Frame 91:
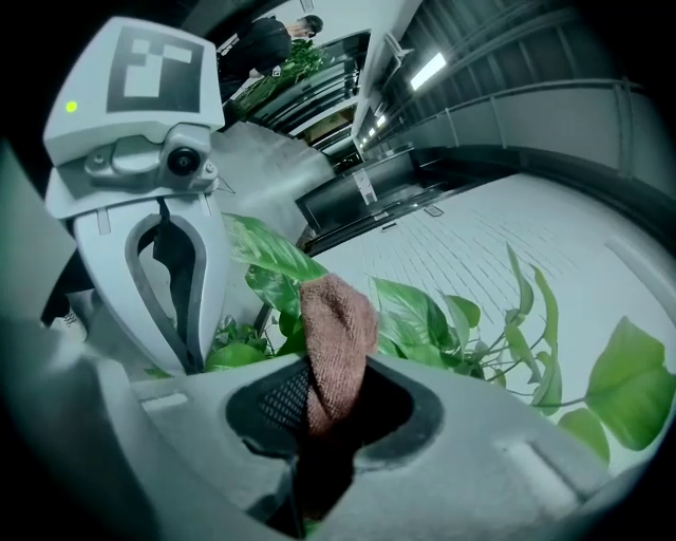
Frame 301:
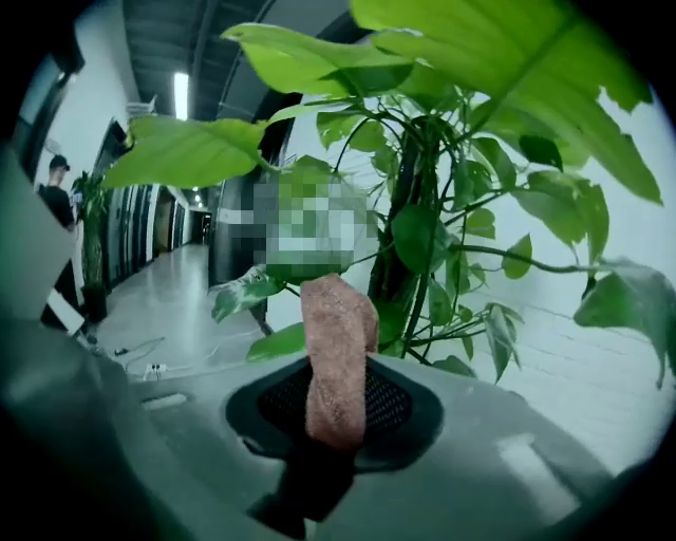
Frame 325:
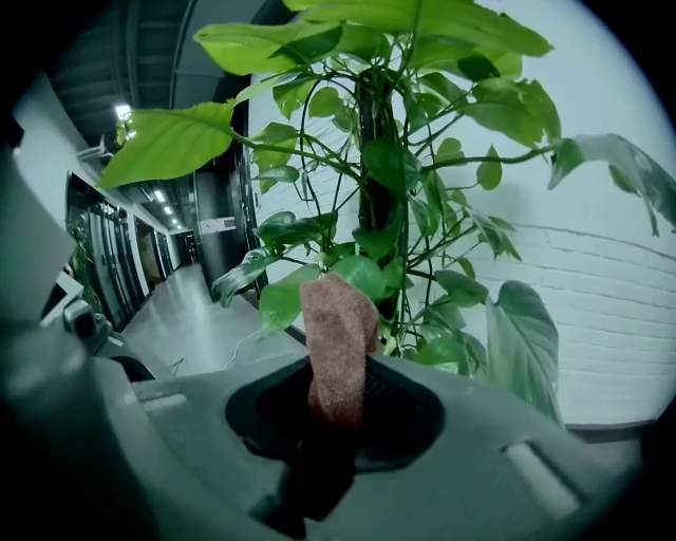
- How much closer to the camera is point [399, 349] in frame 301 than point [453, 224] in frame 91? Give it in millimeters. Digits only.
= 881
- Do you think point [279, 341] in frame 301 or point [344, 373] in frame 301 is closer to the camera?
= point [344, 373] in frame 301
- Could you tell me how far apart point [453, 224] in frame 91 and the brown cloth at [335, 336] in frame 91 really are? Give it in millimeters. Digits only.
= 1382
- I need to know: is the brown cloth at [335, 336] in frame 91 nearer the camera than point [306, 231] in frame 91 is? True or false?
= true
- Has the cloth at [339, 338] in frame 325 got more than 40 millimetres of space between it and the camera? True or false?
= true
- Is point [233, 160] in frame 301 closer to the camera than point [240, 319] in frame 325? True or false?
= true
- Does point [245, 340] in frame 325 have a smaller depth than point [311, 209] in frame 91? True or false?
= true
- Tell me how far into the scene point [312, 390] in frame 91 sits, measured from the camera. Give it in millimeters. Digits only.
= 75
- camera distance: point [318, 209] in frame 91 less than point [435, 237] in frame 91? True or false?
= false
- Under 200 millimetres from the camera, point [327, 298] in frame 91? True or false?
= true
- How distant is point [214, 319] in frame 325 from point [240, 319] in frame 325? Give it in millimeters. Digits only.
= 454
